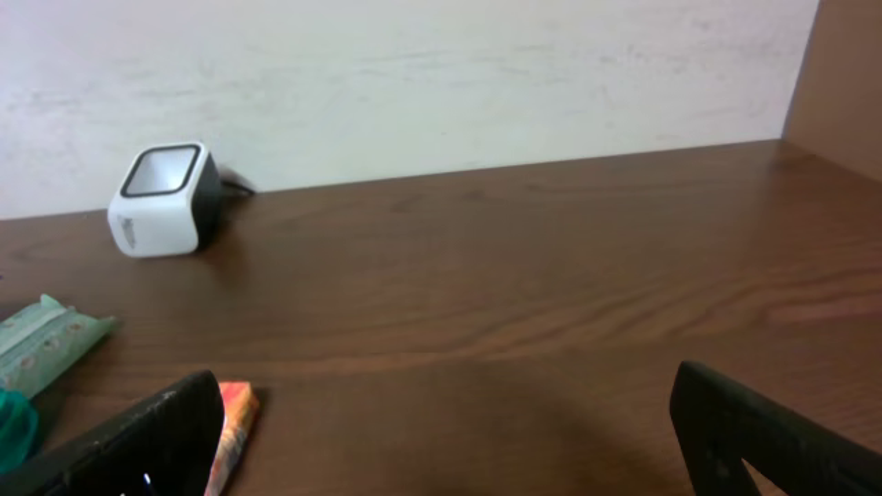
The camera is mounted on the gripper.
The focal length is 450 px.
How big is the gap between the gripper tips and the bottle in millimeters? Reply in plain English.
Around 336 mm, I'd say.
